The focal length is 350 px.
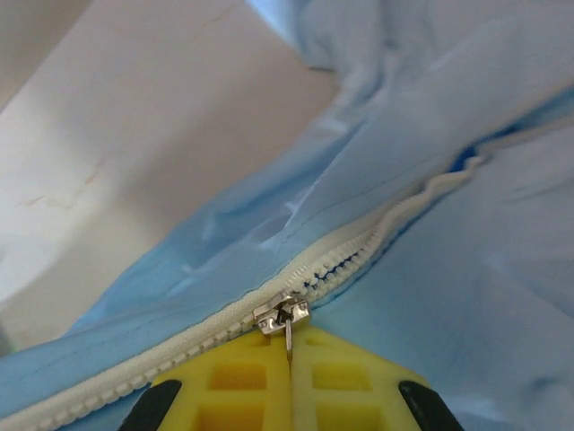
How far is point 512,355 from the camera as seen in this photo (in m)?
0.214

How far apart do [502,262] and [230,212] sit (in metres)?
0.208

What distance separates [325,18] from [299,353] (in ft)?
1.149

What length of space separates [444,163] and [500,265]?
0.077m

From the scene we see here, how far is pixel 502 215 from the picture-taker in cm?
24.0

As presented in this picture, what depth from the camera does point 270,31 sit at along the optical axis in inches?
15.08

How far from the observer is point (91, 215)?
15.88 inches

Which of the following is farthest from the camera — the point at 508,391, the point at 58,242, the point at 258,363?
the point at 58,242

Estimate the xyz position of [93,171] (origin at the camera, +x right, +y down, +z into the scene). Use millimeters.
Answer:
(-227, -52, 415)

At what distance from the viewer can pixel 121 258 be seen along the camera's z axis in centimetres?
38.0

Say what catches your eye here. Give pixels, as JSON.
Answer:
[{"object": "slider", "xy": [282, 314]}]

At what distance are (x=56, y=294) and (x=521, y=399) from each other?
443mm

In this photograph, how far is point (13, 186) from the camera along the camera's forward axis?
1.472ft

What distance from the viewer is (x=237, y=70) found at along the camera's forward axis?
386 millimetres

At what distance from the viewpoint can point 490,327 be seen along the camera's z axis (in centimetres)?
22.0

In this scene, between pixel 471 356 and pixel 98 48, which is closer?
pixel 471 356

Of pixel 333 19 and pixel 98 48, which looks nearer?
pixel 333 19

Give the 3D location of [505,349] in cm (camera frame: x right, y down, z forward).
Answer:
(13.6, 8.3, 21.6)
